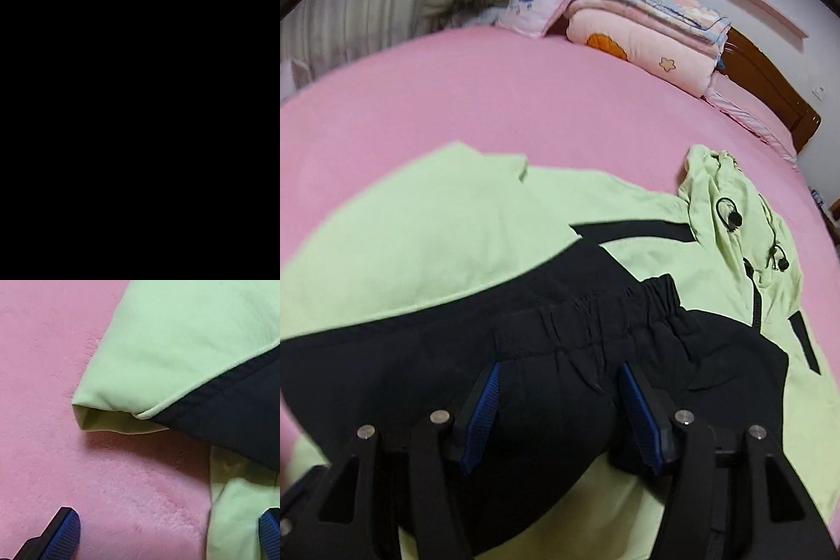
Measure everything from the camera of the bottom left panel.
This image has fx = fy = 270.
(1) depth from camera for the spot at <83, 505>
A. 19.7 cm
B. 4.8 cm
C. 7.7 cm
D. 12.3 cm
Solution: D. 12.3 cm
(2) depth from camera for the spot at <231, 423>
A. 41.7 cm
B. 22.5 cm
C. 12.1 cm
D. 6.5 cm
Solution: C. 12.1 cm
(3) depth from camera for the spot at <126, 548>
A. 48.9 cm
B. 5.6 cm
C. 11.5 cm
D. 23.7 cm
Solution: C. 11.5 cm
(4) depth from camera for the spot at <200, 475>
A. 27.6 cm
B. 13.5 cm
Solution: B. 13.5 cm
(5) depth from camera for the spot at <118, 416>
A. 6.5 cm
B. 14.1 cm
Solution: B. 14.1 cm
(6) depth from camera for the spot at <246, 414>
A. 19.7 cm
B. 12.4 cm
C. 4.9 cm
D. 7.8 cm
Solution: B. 12.4 cm
